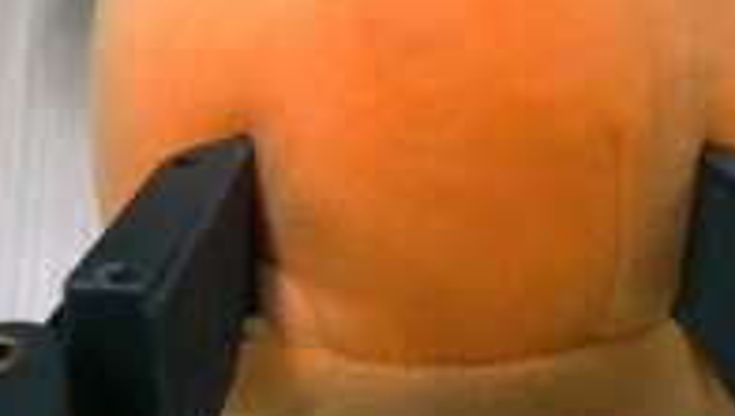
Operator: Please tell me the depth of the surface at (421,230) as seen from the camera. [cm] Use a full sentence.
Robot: The range from the camera to the surface at (421,230) is 9.0 cm.
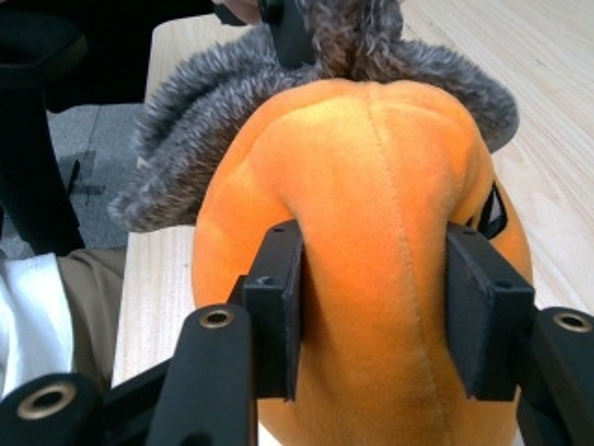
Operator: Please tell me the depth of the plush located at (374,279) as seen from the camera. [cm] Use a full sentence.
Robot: The range from the camera to the plush located at (374,279) is 7.9 cm.
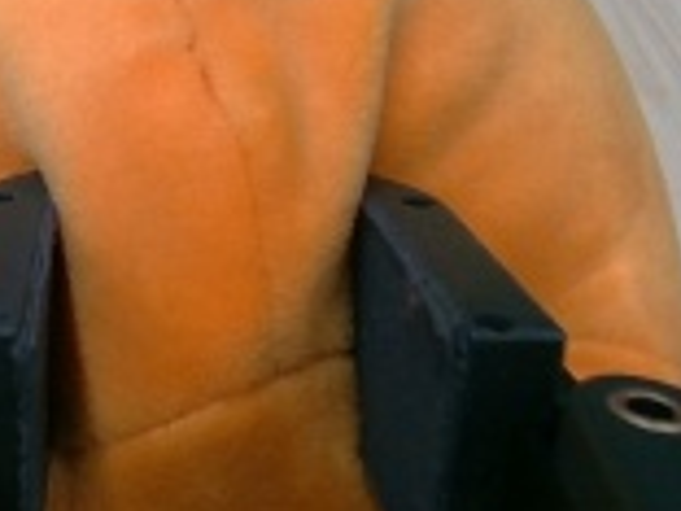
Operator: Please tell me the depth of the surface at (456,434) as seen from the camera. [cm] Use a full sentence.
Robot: The range from the camera to the surface at (456,434) is 7.7 cm.
